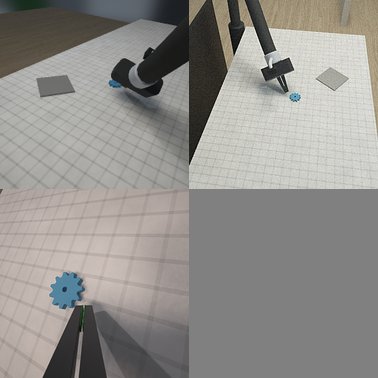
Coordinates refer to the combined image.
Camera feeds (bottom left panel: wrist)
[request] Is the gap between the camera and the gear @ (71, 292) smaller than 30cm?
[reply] yes
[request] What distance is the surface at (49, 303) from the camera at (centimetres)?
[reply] 15.7cm, roughly.
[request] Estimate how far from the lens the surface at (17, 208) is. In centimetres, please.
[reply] About 26.6cm from the camera.
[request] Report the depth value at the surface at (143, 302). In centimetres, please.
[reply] Around 11.6cm.
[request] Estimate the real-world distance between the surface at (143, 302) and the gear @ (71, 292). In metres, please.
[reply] Best guess: 0.081m.
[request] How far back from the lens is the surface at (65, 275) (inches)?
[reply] The surface at (65, 275) sits about 5.9in away.
